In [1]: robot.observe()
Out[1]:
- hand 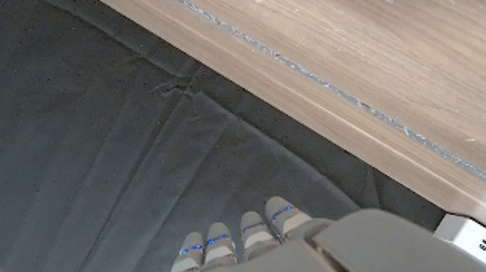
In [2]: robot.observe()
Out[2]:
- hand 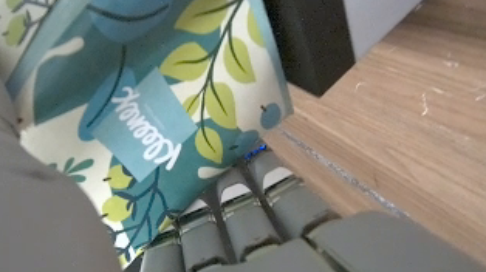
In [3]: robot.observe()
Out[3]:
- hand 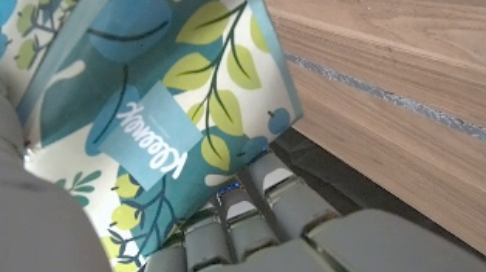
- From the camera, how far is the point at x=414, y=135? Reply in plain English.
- 43.8 cm or so.
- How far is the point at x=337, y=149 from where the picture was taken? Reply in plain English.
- Looks like 68.7 cm.
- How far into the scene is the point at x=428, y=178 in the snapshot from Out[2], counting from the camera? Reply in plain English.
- I'd say 30.1 cm.
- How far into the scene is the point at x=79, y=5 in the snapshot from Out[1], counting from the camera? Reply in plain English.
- Around 74.6 cm.
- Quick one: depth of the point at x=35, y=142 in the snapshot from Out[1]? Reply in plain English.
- The camera is 71.4 cm from the point at x=35, y=142 in the snapshot from Out[1].
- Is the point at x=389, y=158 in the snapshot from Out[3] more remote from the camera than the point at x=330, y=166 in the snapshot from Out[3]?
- no
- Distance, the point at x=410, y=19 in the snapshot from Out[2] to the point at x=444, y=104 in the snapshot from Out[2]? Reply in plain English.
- Somewhere around 5.6 cm.
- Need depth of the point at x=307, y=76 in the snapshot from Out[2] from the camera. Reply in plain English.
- Around 15.8 cm.
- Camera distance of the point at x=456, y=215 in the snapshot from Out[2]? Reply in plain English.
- The camera is 30.2 cm from the point at x=456, y=215 in the snapshot from Out[2].
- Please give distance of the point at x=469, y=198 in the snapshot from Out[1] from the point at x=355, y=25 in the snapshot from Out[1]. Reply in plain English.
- Best guess: 34.3 cm.
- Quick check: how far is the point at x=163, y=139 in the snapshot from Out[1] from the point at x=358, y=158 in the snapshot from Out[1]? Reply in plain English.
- My estimate is 37.4 cm.
